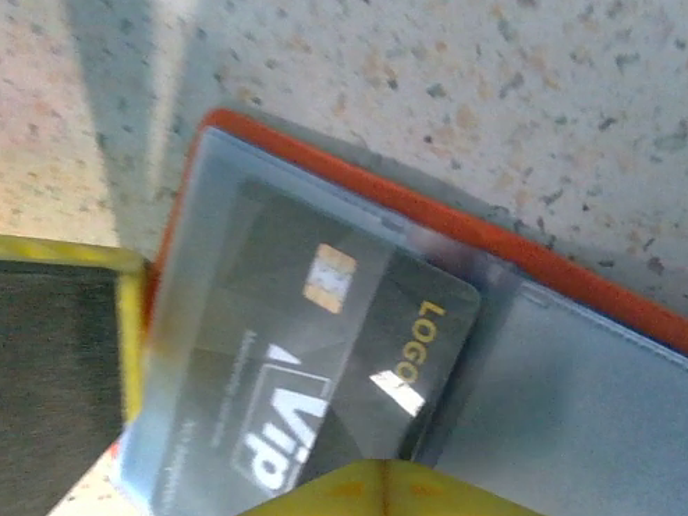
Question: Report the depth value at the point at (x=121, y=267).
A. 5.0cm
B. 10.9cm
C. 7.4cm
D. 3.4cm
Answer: B

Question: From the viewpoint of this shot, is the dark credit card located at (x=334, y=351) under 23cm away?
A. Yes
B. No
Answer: A

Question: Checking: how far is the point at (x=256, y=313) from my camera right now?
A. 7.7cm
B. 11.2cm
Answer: B

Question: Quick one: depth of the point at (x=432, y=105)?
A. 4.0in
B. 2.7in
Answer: A

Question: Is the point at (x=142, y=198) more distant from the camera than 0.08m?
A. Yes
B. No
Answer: A

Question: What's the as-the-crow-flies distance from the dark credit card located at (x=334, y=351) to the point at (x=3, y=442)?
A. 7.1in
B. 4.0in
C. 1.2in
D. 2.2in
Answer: D

